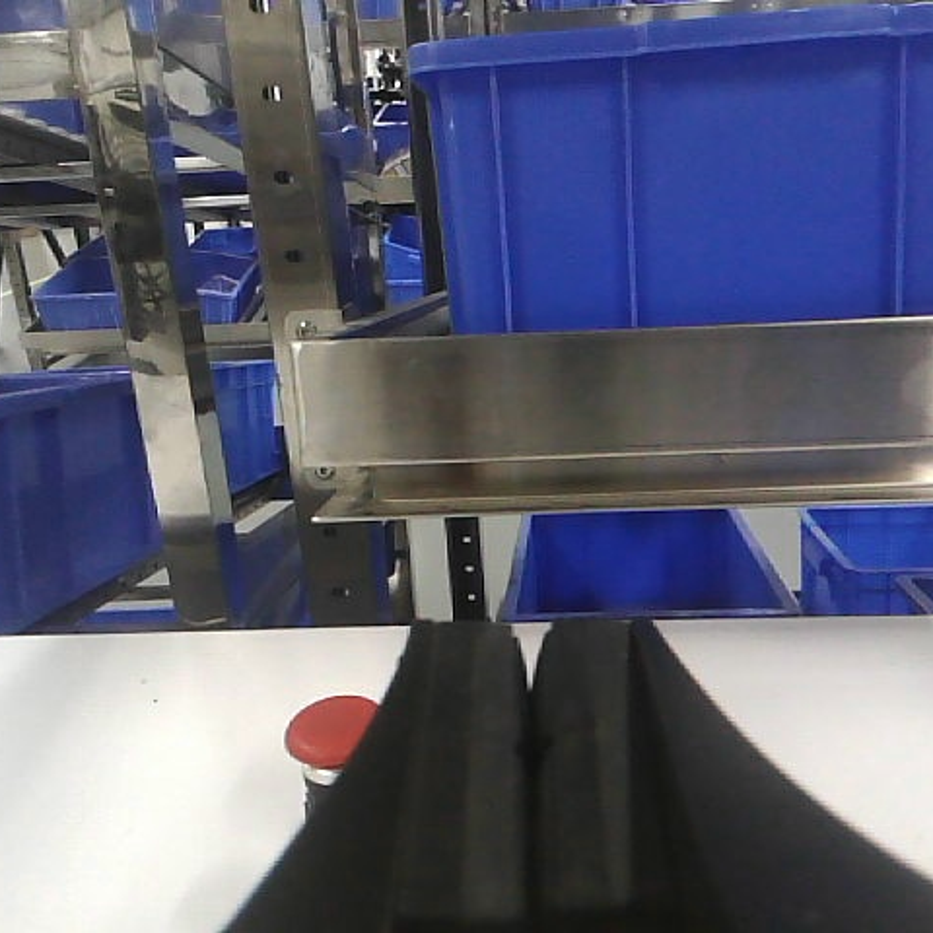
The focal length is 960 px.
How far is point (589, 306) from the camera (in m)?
0.499
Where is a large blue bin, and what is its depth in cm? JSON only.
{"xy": [840, 160], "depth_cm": 48.1}
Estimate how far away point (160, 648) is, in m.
0.536
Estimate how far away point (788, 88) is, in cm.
47.3
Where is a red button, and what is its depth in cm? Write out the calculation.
Location: (327, 729)
Edge pixels: (305, 764), (347, 696)
Size in the image = sqrt((347 - 305)^2 + (764 - 696)^2) = 80 px
Actual size: about 3.3 cm
Distance = focal length * actual size / size in the image = 960 * 3.3 / 80 = 39.6 cm
